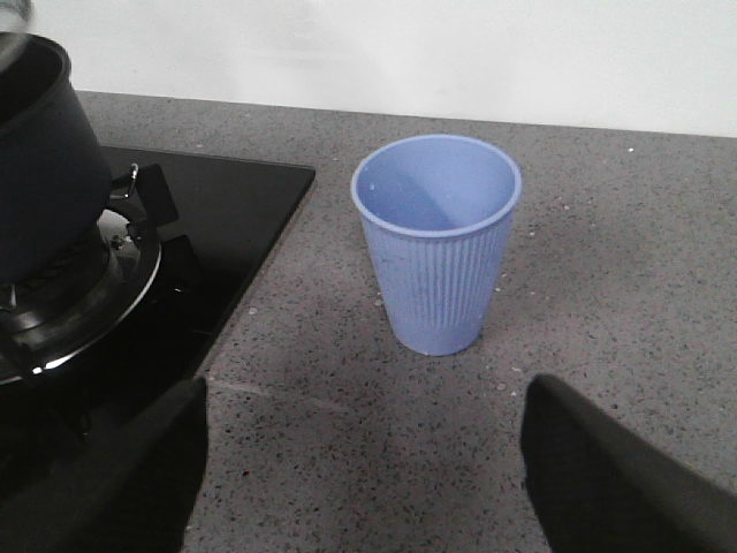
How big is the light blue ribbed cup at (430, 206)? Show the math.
Physical size ~ 11.6 cm
Edges: (395, 333), (450, 135)
Size in pixels = sqrt((450 - 395)**2 + (333 - 135)**2) = 205 px
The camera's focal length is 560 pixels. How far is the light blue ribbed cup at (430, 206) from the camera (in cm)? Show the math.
Depth = focal length * physical size / size in pixels = 560 * 11.6 / 205 = 31.7 cm
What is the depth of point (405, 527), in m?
0.264
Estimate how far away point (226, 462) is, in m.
0.293
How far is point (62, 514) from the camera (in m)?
0.069
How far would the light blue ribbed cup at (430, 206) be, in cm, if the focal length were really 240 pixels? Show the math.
Depth = focal length * physical size / size in pixels = 240 * 11.6 / 205 = 13.6 cm
